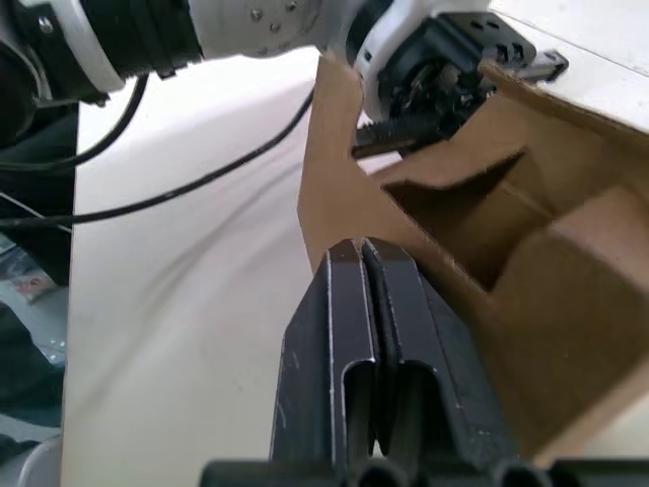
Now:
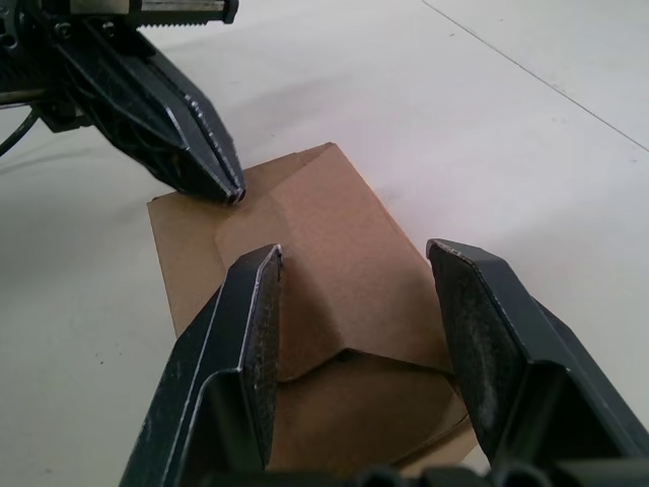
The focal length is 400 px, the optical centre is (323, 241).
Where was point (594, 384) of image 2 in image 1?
on the gripper
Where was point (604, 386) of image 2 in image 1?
on the gripper
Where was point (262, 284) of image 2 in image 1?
on the gripper
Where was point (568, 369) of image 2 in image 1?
on the gripper
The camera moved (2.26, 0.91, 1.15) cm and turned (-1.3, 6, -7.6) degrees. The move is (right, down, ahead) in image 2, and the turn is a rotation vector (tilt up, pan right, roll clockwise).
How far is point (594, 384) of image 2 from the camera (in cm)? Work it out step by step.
Same point in image 1: it moves with the camera, so can't triangulate
Estimated depth ≈ 5.6 cm
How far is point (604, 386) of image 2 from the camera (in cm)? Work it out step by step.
Same point in image 1: it moves with the camera, so can't triangulate
Estimated depth ≈ 5.6 cm
